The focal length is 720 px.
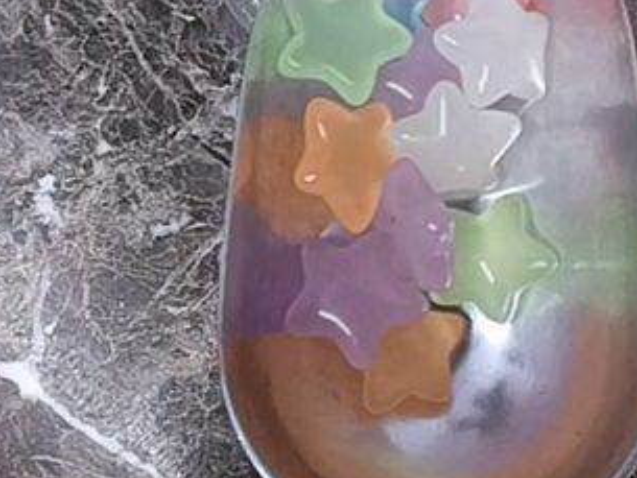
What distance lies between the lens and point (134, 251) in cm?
26.1

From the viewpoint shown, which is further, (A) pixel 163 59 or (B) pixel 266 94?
(A) pixel 163 59

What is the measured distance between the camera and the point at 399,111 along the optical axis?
99 millimetres

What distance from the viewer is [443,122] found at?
99mm

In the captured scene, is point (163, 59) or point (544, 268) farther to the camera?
point (163, 59)

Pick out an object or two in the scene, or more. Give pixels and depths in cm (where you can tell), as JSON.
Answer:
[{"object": "clear scoop", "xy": [477, 439]}, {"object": "candies", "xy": [414, 147], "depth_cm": 9.9}]

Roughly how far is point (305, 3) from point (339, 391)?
0.056 m

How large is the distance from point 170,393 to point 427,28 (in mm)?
208

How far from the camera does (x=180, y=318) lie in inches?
10.55

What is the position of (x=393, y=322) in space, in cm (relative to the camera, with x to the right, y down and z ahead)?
(1.0, 1.1, 9.7)

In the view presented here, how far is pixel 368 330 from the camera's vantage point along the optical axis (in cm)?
9.6

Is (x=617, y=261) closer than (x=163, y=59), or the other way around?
(x=617, y=261)

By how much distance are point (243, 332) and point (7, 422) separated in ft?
0.701

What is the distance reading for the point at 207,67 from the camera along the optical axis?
25.3cm

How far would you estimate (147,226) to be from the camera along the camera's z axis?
260mm

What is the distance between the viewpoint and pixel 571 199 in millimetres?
98

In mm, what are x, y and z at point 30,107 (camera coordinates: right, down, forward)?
(-106, -47, 245)

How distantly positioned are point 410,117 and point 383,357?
1.32 inches
